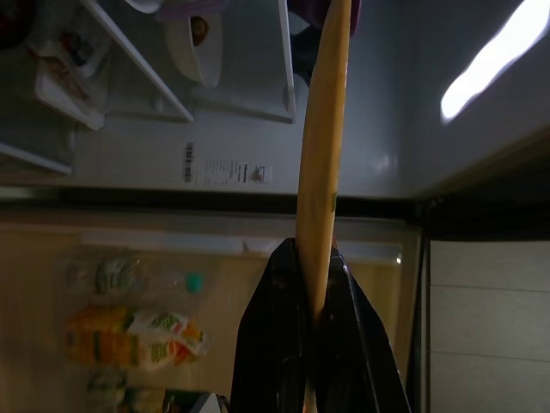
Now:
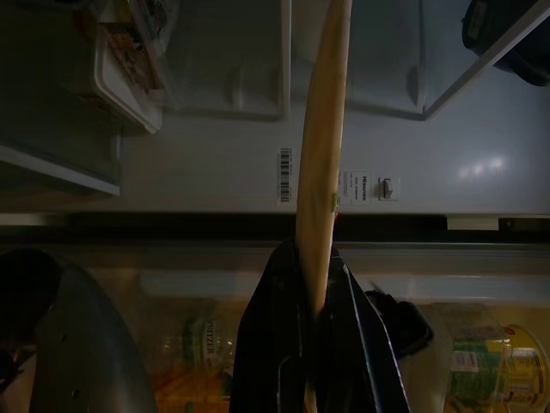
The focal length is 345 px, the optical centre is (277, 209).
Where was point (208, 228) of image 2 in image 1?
[133, 201]
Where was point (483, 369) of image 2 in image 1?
hidden
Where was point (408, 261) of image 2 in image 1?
[277, 230]
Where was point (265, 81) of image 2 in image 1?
[179, 93]
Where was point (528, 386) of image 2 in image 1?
hidden
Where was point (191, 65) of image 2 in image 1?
[126, 82]
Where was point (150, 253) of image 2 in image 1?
[89, 216]
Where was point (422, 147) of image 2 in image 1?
[291, 143]
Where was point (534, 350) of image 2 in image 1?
hidden
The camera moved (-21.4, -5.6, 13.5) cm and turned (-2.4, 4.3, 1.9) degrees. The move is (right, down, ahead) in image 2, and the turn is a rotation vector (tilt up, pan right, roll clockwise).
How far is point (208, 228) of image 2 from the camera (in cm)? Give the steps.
Same point in image 1: (133, 201)
Lens distortion: small
Corrected for the turn = (133, 201) rotated by (2.4, -4.3, -1.9) degrees = (101, 191)
Parallax in x = 101 - 208 = -107 px
Pixels from centre = 101 - 277 = -176 px
Depth = (focal length * move right - pixels from centre * move ahead) / parallax = (345 * (-21.4) - (-176) * 13.5) / (-107) = (-7383 - (-2376)) / (-107) = -5007 / (-107) = 46.8 cm
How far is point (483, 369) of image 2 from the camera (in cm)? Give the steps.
Same point in image 1: hidden, so can't triangulate
Estimated depth: about 37.8 cm
